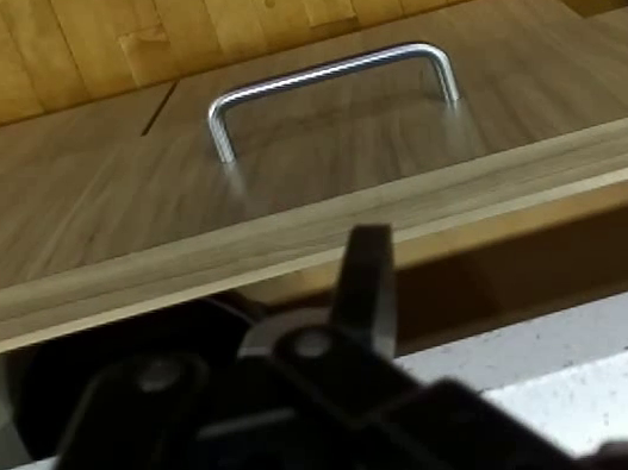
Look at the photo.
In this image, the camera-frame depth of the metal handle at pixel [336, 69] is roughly 373 millimetres.
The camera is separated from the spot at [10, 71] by 1130 millimetres.
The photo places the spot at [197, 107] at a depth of 896 millimetres.
